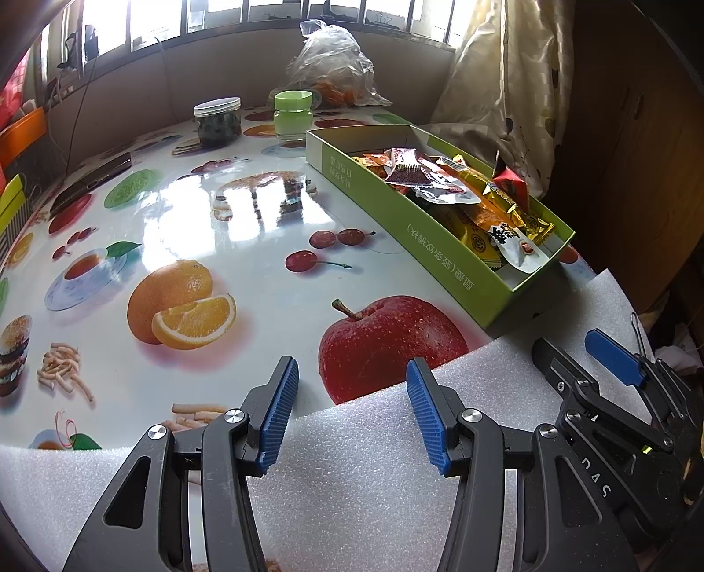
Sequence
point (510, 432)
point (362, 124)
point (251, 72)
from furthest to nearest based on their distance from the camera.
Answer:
1. point (251, 72)
2. point (362, 124)
3. point (510, 432)

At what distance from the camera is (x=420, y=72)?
543mm

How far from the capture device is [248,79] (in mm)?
428

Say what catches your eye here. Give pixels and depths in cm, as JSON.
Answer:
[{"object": "dark-filled jar", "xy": [218, 120], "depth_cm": 28.2}, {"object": "green cardboard box", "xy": [440, 260], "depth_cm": 16.2}, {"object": "white foam sheet", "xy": [374, 484], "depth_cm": 9.2}, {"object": "crumpled plastic bag", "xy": [334, 66], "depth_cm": 37.1}, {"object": "green-lidded jar", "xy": [292, 115], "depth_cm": 28.9}]

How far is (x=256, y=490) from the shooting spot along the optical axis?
8.5 cm

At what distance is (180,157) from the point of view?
27.7 centimetres

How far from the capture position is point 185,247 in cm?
17.2

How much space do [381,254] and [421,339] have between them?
0.07 metres

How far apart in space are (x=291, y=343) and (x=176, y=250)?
4.67 inches

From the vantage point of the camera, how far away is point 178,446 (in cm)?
6.1

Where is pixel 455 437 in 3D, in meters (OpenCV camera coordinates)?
(0.032, 0.043, 0.069)

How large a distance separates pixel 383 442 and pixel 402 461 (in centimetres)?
1.2

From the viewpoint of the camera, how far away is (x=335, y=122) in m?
0.39

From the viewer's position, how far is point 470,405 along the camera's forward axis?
0.12m

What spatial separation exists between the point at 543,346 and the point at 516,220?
11.3 cm

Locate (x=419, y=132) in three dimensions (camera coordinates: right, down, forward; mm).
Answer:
(87, -205, 289)

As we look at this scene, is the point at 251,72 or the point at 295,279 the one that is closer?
the point at 295,279

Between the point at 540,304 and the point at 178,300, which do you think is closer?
the point at 178,300
